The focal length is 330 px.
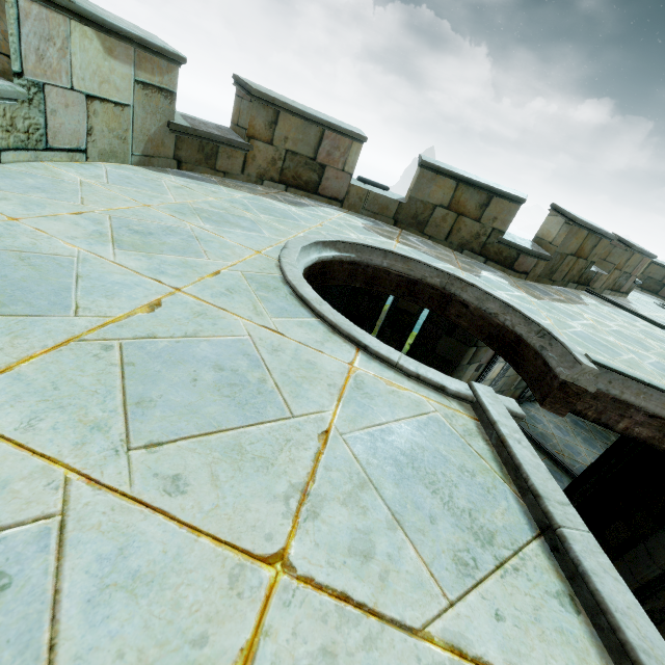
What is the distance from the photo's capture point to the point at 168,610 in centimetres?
85

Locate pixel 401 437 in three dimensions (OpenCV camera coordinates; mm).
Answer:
(348, 532, 1677)

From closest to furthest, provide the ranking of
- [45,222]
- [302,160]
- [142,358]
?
[142,358], [45,222], [302,160]

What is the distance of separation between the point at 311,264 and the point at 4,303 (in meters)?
2.85

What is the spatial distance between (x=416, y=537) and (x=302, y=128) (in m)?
6.79

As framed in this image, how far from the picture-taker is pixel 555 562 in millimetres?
1351

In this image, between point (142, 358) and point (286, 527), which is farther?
point (142, 358)

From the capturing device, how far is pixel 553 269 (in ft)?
24.7

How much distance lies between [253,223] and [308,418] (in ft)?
10.2

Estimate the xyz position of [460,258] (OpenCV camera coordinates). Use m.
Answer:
(2.67, -1.55, 6.92)

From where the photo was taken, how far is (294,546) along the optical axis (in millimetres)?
1074

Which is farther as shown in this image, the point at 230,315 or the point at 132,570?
the point at 230,315

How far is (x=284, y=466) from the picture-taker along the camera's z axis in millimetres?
1313

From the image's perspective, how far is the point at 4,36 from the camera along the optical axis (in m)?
2.75

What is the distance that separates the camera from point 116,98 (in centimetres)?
393

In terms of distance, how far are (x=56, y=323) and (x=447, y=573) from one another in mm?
1952

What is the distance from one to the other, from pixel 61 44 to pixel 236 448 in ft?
14.1

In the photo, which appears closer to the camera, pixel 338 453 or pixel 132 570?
pixel 132 570

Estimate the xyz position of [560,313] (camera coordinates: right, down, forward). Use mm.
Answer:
(3802, -320, 5543)

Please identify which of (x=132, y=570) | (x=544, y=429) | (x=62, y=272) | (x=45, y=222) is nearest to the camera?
(x=132, y=570)

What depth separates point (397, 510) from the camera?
4.30ft

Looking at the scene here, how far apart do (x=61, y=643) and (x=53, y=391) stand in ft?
2.73

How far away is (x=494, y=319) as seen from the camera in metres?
4.80
